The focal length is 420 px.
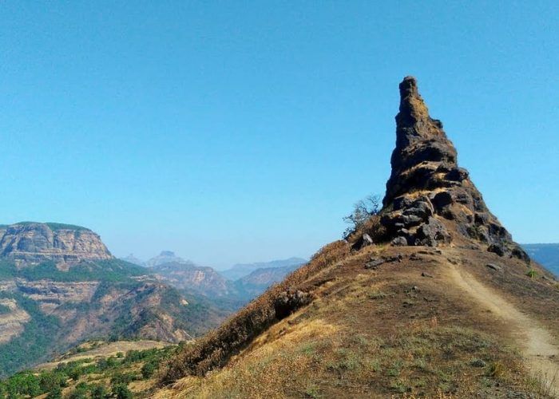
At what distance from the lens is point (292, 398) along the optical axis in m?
11.6

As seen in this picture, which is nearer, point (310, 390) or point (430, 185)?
point (310, 390)

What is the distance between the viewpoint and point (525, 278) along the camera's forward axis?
88.6ft

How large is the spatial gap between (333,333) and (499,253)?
74.8 ft

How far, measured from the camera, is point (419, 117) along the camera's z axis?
53.9 m

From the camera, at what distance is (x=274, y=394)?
12.0 metres

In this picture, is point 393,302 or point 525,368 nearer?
point 525,368

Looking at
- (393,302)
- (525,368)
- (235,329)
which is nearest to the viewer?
(525,368)

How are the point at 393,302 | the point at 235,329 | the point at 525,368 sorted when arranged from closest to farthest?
the point at 525,368, the point at 393,302, the point at 235,329

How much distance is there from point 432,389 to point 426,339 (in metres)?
3.88

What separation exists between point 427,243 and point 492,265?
4.31 m

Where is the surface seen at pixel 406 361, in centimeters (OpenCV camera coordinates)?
(395, 505, 1295)

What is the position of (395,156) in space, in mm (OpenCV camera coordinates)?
(14707, -5408, 52531)

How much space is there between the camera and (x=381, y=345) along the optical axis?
14641 millimetres

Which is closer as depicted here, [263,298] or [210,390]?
[210,390]

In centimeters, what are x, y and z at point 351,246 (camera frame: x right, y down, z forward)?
(568, 367, 3262)

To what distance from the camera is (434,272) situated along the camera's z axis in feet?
78.3

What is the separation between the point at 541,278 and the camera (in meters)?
31.1

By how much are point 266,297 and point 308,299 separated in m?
4.81

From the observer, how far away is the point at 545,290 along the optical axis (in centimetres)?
2427

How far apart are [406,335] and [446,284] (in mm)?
7976

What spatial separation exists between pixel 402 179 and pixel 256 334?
95.3 ft

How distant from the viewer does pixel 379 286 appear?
2184 centimetres
